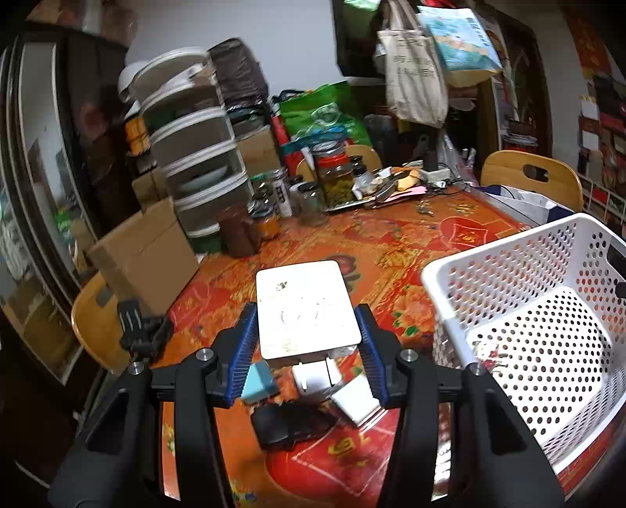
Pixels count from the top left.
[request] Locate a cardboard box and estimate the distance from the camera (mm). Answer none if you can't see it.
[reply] (145, 254), 425 mm
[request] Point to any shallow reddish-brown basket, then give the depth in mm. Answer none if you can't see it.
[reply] none
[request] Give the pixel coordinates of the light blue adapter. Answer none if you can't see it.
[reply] (258, 383)
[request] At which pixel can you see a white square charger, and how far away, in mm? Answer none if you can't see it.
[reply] (305, 309), 109 mm
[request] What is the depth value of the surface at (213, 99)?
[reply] about 562 mm
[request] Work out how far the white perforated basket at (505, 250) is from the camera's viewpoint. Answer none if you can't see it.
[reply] about 191 mm
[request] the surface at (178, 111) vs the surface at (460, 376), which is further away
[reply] the surface at (178, 111)
